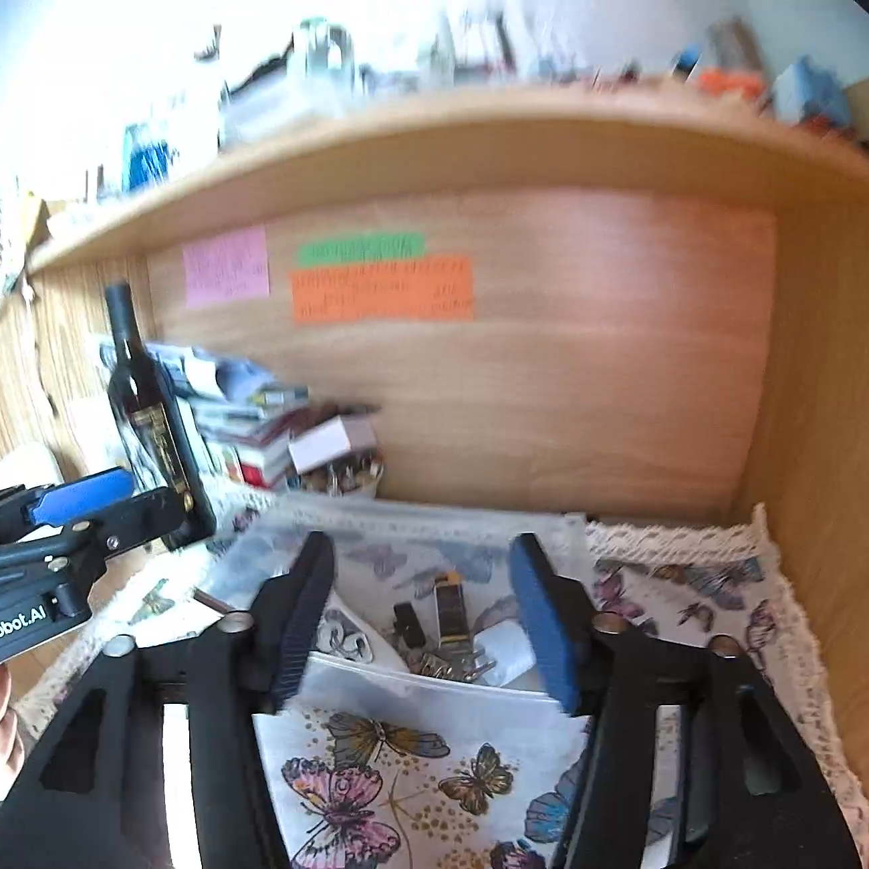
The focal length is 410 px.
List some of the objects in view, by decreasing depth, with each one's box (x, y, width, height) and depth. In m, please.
- pink paper note: [183, 225, 86, 84], 0.435 m
- small white box: [289, 416, 88, 58], 0.408 m
- orange paper note: [290, 255, 183, 69], 0.388 m
- green paper note: [298, 233, 127, 35], 0.387 m
- dark glass wine bottle: [105, 282, 110, 268], 0.329 m
- white plastic object: [473, 619, 63, 68], 0.237 m

